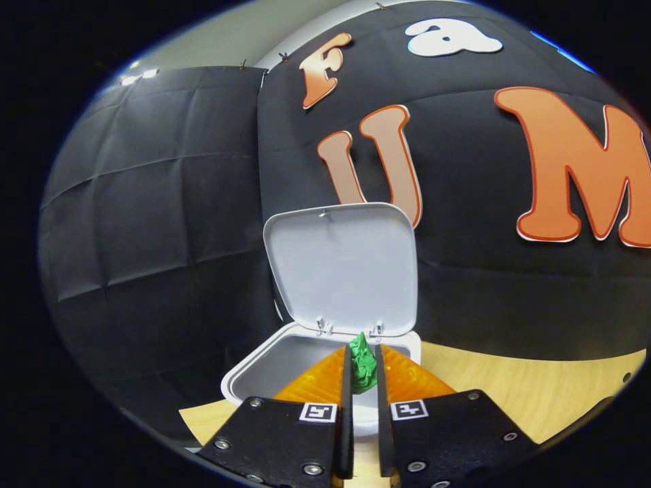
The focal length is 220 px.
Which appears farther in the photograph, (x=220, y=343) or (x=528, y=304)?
(x=220, y=343)

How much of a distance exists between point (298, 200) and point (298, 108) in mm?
345

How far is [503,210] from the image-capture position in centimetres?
27.5

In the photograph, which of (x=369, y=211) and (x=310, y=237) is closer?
(x=369, y=211)

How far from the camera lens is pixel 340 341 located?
0.291 meters

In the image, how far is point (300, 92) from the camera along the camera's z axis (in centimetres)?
52.2

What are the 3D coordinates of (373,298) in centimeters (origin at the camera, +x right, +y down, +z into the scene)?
(6.0, 7.9, 26.2)

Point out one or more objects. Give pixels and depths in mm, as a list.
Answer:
- green crumpled paper (363, 366): 114 mm
- open bin (258, 369): 239 mm
- raised lid (343, 264): 259 mm

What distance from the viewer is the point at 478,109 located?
24.3cm

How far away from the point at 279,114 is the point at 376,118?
43.0 cm

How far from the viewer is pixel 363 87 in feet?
1.269

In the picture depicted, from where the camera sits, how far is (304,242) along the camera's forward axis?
26.5 cm

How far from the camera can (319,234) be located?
0.829 ft

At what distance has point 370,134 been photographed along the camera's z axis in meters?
0.400

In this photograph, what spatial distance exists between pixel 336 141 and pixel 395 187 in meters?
0.208

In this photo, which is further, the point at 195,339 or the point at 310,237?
the point at 195,339

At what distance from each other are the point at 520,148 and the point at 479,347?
0.499m

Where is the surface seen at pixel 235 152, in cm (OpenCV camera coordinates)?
(-32.5, -36.3, 65.5)
